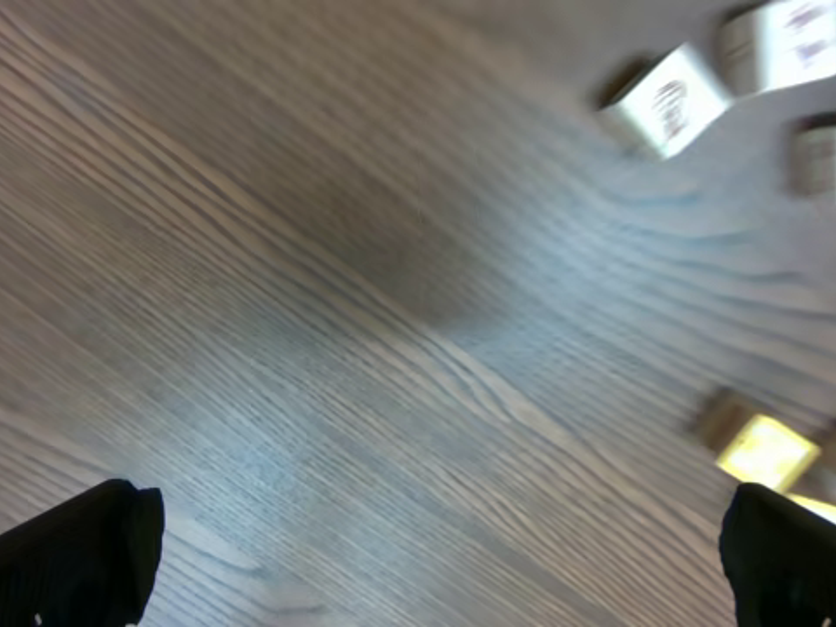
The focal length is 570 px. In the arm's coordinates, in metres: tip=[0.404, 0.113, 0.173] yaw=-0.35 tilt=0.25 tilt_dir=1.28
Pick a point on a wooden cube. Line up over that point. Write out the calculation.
Wooden cube: at (659, 114)
Where the gripper would land: (423, 310)
Gap right in the image ≈ 0.089 m
Gap up in the image ≈ 0.085 m
Image right, in the arm's axes = (cos(yaw), sin(yaw)) = (cos(-0.35), sin(-0.35)) = (0.939, -0.343)
Image up, in the arm's axes = (-sin(yaw), cos(yaw)) = (0.343, 0.939)
Move = gap right · image right + gap up · image up = 0.089 · (0.939, -0.343) + 0.085 · (0.343, 0.939) = (0.113, 0.049) m
Target = tip + move = (0.404, 0.113) + (0.113, 0.049) = (0.517, 0.162) m
Distance to move = √(0.113² + 0.049²) = 0.123 m
Lined up to begin with (within 0.02 m)? 0.123 ≥ 0.02, so no
